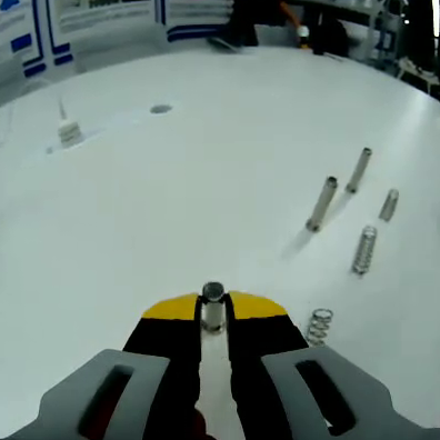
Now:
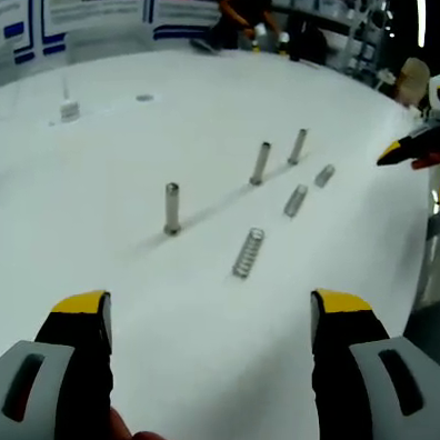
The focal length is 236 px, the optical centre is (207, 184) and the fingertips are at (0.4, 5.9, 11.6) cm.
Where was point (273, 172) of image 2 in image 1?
[333, 209]
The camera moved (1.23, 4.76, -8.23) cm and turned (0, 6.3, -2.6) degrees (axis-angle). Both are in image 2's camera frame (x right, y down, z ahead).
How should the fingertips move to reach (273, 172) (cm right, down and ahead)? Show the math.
In image 1: (333, 209)
Lens distortion: noticeable, but triangulation still works here
Corrected for the turn = (333, 209) rotated by (0, -6.3, 2.6) degrees = (300, 213)
Parallax in y = 213 - 172 = 41 px
Pixels from centre = 213 - 184 = 29 px
Depth = (focal length * move down - pixels from centre * move ahead) / parallax = (236 * 4.76 - 29 * (-8.23)) / 41 = (1123.36 - (-238.67)) / 41 = 1362.03 / 41 = 33.2 cm
Right of the camera ≈ 9.7 cm
Down from the camera ≈ -1.7 cm
Offset = (right, down, depth) - fingertips = (9.7, -1.7, 33.2) - (0.4, 5.9, 11.6) = (9.3, -7.6, 21.6) cm
Between the fingers? no
